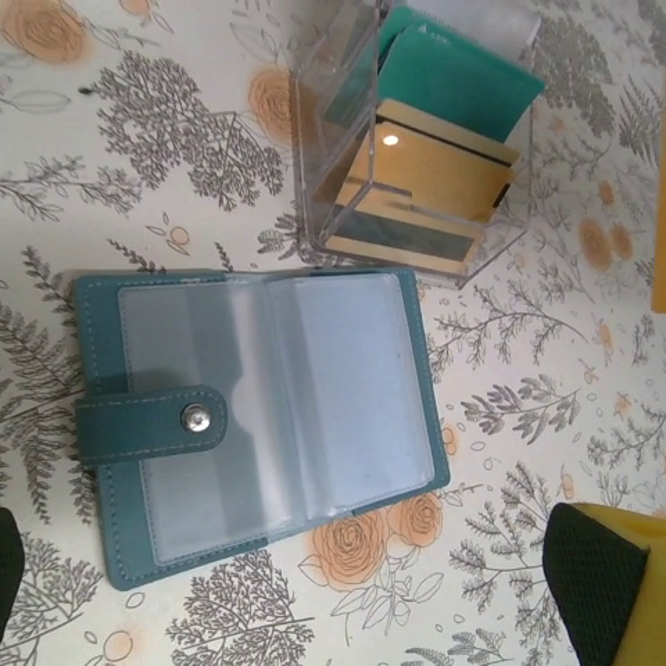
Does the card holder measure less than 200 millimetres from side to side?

yes

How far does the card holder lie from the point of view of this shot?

Depth: 215 millimetres.

